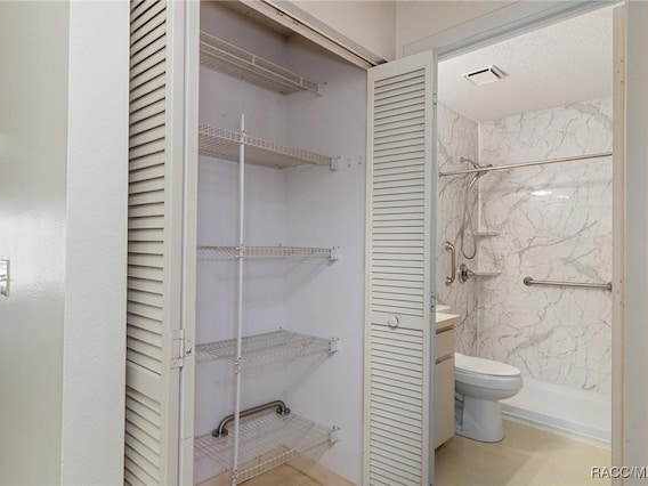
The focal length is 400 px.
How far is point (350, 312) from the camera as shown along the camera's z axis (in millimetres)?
2037

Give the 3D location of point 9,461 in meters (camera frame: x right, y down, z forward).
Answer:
(-1.01, 0.71, 1.25)

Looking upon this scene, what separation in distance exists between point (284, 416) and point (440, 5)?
7.23ft

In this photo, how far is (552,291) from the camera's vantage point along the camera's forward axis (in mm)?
3394

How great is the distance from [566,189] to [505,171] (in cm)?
50

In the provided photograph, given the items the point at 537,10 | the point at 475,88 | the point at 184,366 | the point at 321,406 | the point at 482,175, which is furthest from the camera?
the point at 482,175

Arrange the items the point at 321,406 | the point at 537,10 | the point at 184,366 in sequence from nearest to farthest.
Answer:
the point at 184,366, the point at 537,10, the point at 321,406

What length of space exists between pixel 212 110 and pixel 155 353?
4.72 ft

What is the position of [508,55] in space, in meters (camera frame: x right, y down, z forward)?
(1.09, -1.12, 2.41)

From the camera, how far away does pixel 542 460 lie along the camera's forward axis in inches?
94.0

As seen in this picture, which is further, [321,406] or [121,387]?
[321,406]

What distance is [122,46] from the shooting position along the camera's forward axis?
97cm

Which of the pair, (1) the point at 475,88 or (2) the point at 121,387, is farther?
(1) the point at 475,88

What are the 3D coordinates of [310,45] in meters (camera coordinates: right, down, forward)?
(-0.07, -1.10, 2.21)

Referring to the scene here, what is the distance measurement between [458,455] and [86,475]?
7.12ft

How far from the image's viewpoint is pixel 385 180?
1.88 meters

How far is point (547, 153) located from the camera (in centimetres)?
340

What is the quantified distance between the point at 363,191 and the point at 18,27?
4.75ft

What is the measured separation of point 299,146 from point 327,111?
260 millimetres

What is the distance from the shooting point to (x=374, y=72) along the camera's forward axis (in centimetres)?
191

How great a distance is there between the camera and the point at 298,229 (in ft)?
7.49

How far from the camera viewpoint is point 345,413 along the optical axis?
6.67 feet

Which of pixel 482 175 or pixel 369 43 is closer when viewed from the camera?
pixel 369 43
